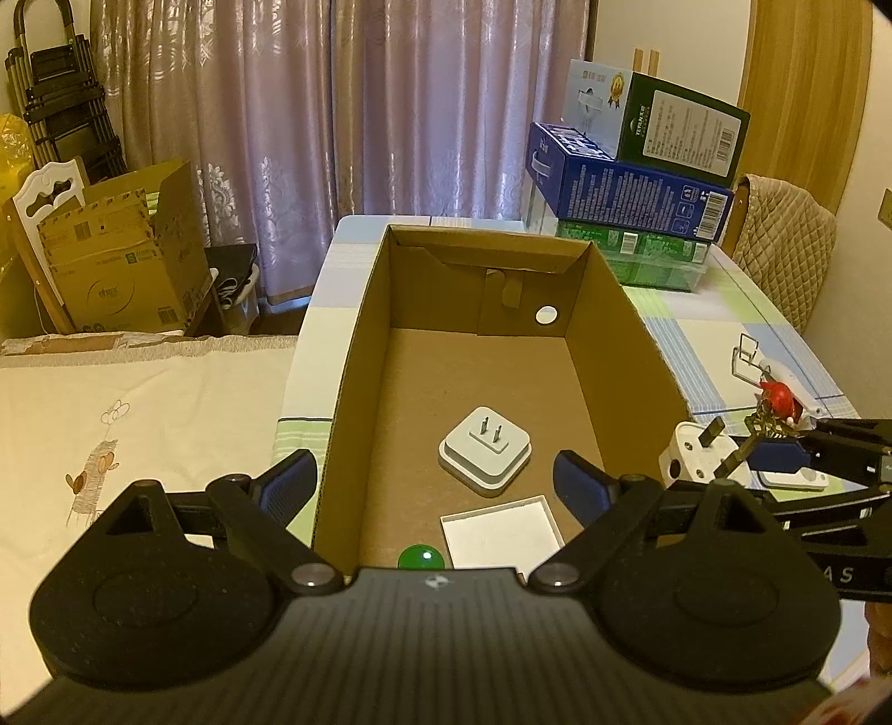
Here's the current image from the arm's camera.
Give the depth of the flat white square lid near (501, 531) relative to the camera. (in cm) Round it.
30 cm
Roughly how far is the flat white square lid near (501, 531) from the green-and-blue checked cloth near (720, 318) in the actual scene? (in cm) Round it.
51 cm
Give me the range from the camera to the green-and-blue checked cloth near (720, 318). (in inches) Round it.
22 in
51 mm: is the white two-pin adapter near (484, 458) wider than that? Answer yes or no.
Yes
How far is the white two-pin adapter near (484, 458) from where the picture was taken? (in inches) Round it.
13 in
